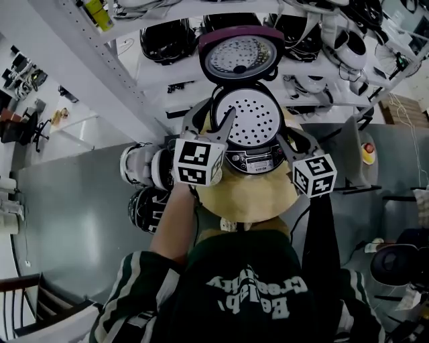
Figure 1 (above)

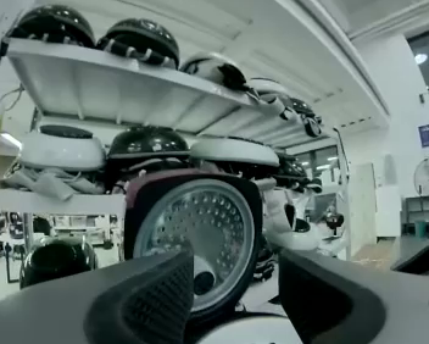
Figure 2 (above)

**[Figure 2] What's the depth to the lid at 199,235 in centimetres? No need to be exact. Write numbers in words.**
Thirty centimetres.

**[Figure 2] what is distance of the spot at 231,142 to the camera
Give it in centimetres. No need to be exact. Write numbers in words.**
Seventy-one centimetres.

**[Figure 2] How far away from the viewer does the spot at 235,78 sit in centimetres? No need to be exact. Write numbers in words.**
Sixty-seven centimetres.

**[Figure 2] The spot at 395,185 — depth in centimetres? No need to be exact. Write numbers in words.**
Two hundred seventy-one centimetres.

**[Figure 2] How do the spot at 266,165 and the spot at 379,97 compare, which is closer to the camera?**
The spot at 266,165.

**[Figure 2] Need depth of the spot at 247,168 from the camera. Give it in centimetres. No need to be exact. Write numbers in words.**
Sixty-nine centimetres.

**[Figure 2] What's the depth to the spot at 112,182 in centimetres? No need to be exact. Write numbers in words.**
Fifty-five centimetres.

